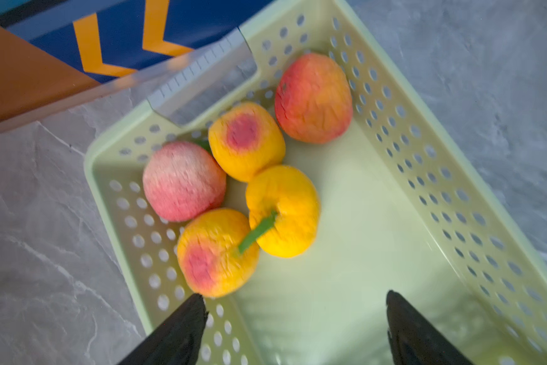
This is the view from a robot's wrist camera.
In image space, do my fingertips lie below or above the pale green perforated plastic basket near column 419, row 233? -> below
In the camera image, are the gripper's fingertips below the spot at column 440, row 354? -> no
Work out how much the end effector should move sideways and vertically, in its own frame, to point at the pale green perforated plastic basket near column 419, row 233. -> 108 mm right / 31 mm down
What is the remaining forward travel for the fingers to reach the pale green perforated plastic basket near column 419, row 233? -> approximately 86 mm
